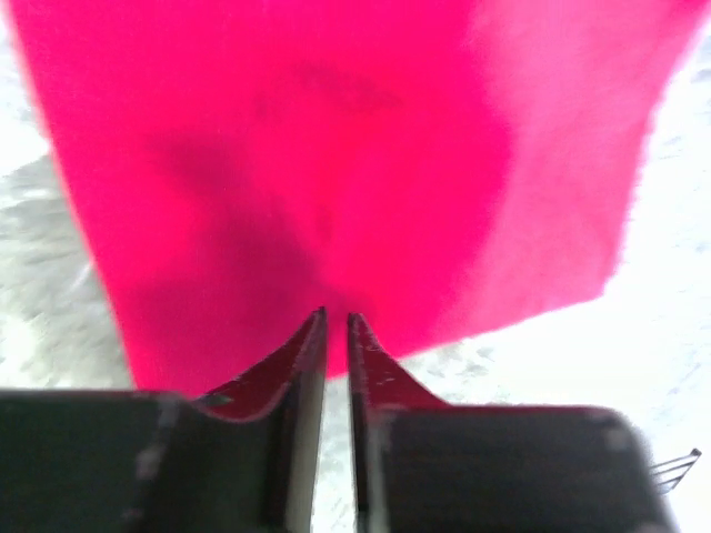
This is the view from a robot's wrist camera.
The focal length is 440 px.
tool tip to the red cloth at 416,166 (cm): 6.2
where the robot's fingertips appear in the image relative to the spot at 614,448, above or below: above
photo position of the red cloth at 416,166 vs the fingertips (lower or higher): higher
